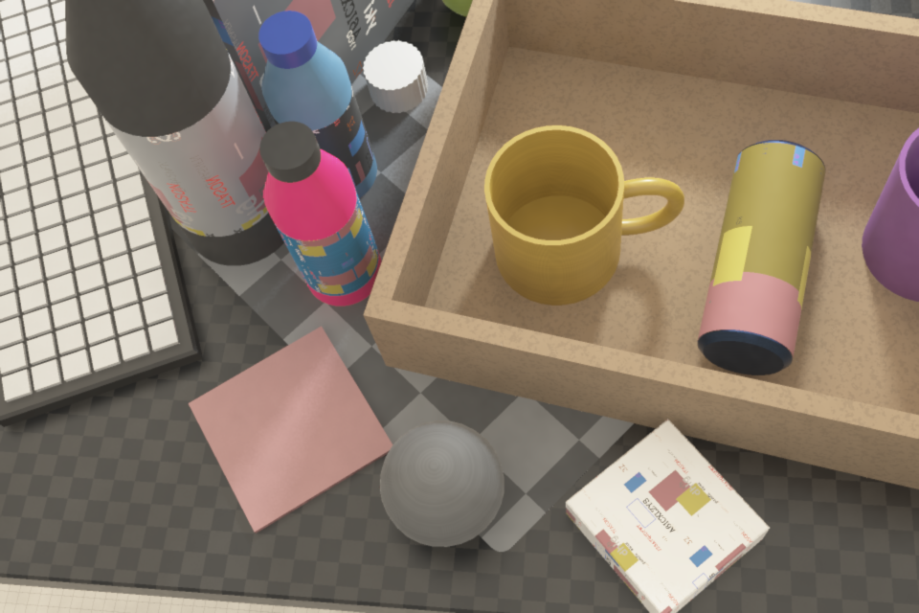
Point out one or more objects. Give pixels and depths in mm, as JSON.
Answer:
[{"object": "bottle", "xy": [315, 94], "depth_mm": 622}]

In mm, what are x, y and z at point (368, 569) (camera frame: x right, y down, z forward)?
(-52, 149, 617)

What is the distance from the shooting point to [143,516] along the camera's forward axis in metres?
0.644

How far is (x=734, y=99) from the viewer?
71.9 cm

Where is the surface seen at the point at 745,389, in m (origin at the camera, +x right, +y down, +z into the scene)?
(0.147, 0.043, 0.559)

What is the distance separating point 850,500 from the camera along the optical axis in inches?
23.78

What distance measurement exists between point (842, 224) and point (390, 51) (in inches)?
12.44

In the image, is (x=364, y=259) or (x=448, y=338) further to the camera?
(x=364, y=259)

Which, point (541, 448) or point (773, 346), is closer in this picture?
point (773, 346)

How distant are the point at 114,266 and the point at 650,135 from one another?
0.359 metres

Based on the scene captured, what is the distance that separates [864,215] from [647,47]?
6.93 inches

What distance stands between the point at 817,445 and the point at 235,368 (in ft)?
1.138

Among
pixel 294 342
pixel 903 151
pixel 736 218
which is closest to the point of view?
pixel 903 151

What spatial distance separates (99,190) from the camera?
72.6 cm

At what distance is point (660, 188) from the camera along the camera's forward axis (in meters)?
0.620

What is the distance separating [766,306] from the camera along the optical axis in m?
0.598

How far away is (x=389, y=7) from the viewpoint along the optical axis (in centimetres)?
75.8

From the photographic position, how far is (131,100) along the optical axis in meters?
0.545
